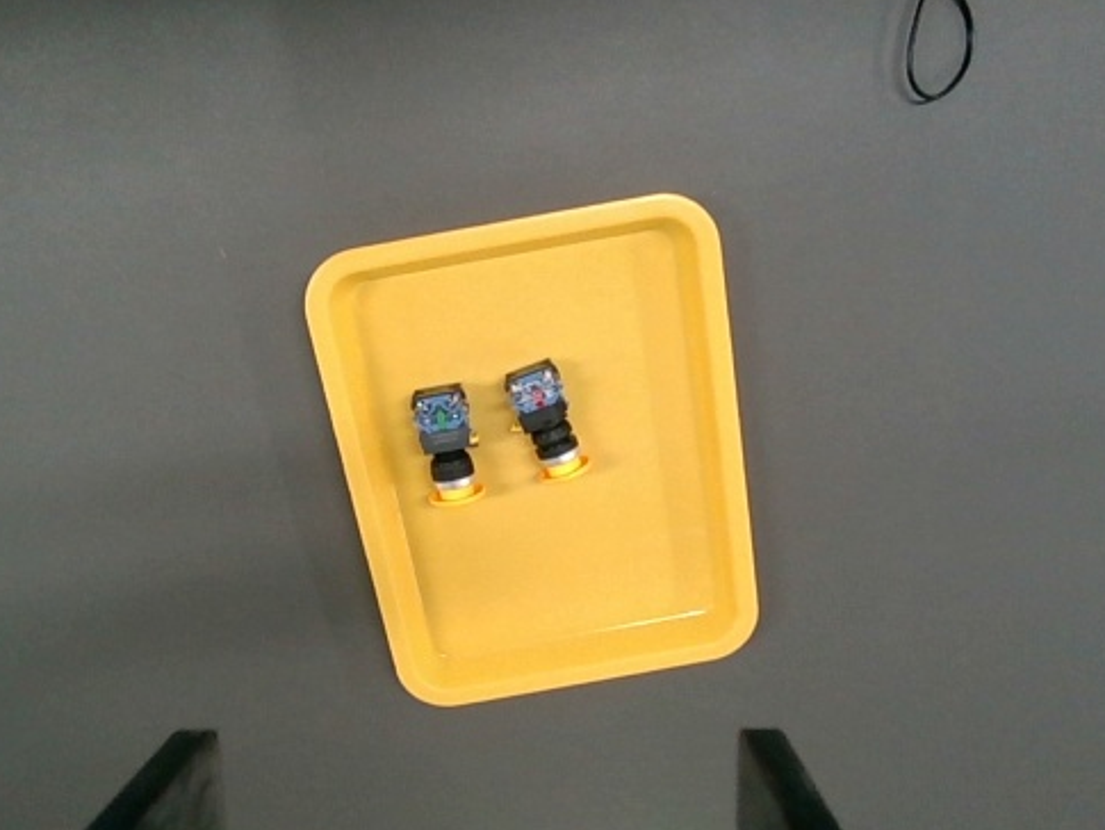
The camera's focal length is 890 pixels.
From the image, the width of the yellow tray at pixel x=609, y=573 is estimated at 10 inches.
